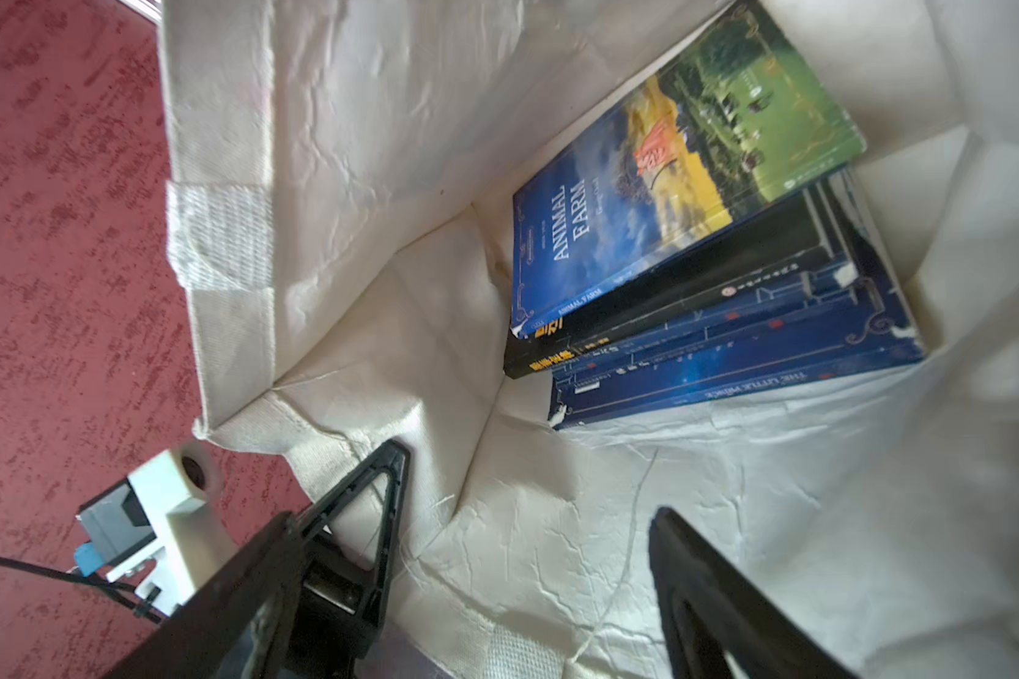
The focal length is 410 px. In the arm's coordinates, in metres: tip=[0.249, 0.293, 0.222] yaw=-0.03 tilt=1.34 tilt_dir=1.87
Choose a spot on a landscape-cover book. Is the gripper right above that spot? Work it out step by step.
Landscape-cover book: at (681, 154)
Going straight down, the gripper lands at: (756, 599)
Offset right in the image ≈ 0.053 m (measured parallel to the ground, though from here the point appears left of the landing spot)
Offset up in the image ≈ 0.196 m
Image right, in the arm's axes = (cos(yaw), sin(yaw)) = (cos(-0.03), sin(-0.03)) = (1.000, -0.030)
Image up, in the arm's axes = (-sin(yaw), cos(yaw)) = (0.030, 1.000)
Move = offset right × image right + offset up × image up = 0.053 × (1.000, -0.030) + 0.196 × (0.030, 1.000) = (0.059, 0.194) m
Target = tip + move = (0.249, 0.293) + (0.059, 0.194) = (0.308, 0.487) m
Distance to move = √(0.059² + 0.194²) = 0.203 m
Lined up (within 0.02 m)? 0.203 ≥ 0.02, so no
